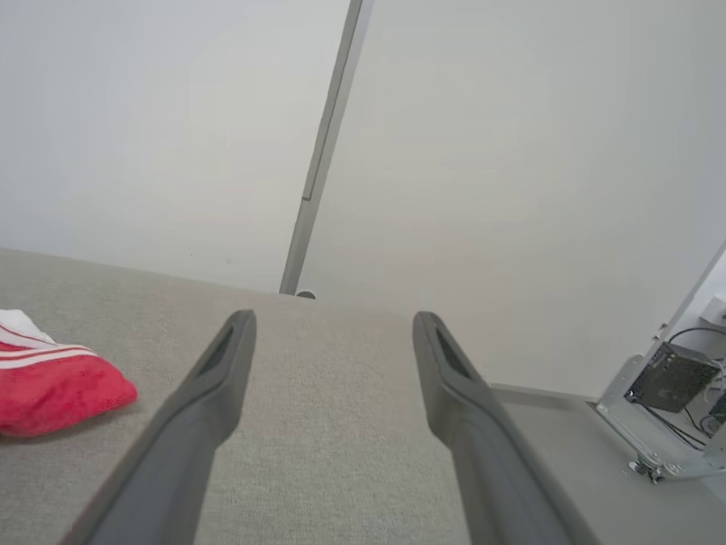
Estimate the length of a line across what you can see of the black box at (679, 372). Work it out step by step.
True span: about 20.3 cm
Edges: (654, 407), (696, 351)
Span in pixels = sqrt((696 - 654)^2 + (407 - 351)^2) = 70 px
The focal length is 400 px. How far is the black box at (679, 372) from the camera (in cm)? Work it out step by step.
Depth = focal length * true span / span in pixels = 400 * 20.3 / 70 = 116.0 cm
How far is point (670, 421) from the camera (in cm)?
115.0
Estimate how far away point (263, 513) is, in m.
0.24
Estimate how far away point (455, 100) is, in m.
0.64
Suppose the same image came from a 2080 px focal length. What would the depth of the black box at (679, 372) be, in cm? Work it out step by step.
Depth = focal length * true span / span in pixels = 2080 * 20.3 / 70 = 603.2 cm
